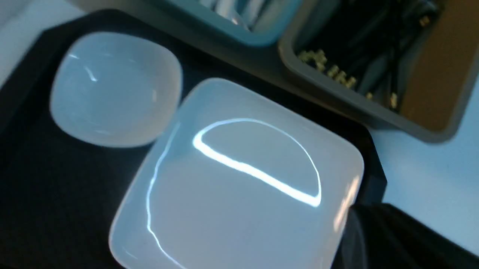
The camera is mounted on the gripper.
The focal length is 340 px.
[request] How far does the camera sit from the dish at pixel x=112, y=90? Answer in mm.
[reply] 385 mm
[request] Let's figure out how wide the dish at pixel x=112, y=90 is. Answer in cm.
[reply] 12.9 cm
